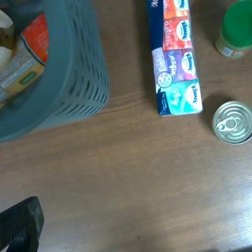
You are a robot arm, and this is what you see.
From the fingertips, how far forward (along the gripper axis) is the small round tin can located at x=232, y=122? [mm] Answer in a sentence.
Moving straight along its axis, the tool tip reaches the level of the small round tin can located at x=232, y=122 after 291 mm.
To reach the green-lidded jar located at x=243, y=29, how far do I go left or right, up or down, forward or back? [mm] Answer in a sentence.
The move that takes the tool tip to the green-lidded jar located at x=243, y=29, in its own frame, is 125 mm right, 62 mm up and 306 mm forward.
What move do the gripper fingers need, in their own frame, to reach the long printed tissue box located at x=175, y=56? [mm] Answer in a sentence.
Along the gripper's own axes, the long printed tissue box located at x=175, y=56 is offset from the fingertips by 24 mm right, 19 mm up and 320 mm forward.
By how much, and which way, is the small round tin can located at x=232, y=122 off to the side of the gripper? [mm] Answer in a sentence.
To be in line with the small round tin can located at x=232, y=122, the fingertips should slide 124 mm right.
